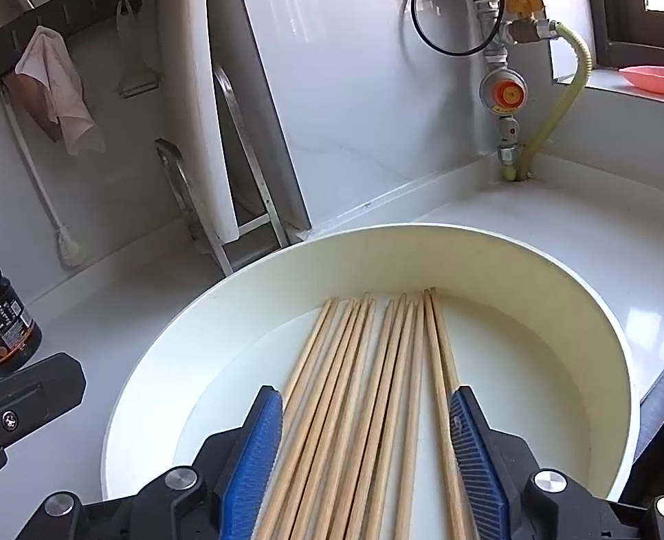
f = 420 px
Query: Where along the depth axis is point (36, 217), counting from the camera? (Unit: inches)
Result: 20.0 in
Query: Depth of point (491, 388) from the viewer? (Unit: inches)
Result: 9.2 in
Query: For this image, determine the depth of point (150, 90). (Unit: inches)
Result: 19.1 in
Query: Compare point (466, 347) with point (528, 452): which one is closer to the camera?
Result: point (528, 452)
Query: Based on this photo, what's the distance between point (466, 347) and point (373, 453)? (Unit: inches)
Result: 3.9 in
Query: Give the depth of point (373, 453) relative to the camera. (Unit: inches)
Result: 8.4 in
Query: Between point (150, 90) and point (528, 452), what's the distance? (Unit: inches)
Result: 22.4 in
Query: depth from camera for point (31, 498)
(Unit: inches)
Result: 10.6 in
